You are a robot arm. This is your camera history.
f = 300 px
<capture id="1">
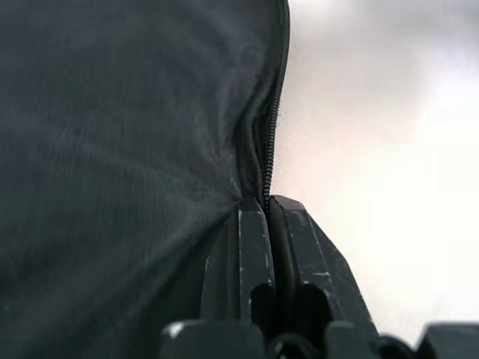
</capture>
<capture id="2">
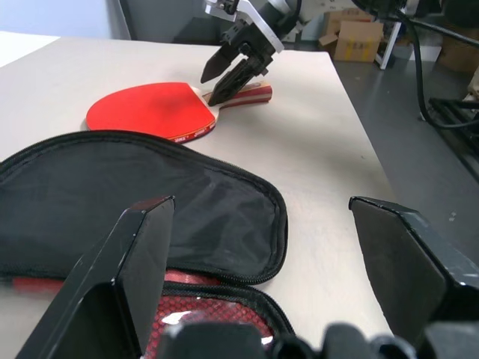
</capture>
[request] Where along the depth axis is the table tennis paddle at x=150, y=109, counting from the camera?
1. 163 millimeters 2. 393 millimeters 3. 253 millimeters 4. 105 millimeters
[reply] 2
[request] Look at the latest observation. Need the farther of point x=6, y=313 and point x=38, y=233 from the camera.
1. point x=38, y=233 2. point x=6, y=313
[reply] 1
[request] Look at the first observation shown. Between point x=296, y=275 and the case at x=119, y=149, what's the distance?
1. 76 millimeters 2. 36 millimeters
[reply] 1
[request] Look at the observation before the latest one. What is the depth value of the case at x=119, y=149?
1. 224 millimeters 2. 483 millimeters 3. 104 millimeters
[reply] 3
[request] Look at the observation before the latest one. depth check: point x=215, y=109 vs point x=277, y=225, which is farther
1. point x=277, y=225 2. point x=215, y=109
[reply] 2
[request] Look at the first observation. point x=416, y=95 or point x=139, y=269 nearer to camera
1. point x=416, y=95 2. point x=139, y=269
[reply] 2
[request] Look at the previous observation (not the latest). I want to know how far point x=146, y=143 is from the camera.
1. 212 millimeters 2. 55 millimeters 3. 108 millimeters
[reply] 3
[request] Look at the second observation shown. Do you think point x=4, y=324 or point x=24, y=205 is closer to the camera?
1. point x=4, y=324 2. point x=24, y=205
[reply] 1
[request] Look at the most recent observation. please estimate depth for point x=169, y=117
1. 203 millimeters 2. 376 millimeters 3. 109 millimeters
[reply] 2
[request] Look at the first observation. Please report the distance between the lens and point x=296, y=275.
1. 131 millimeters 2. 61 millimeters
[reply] 2
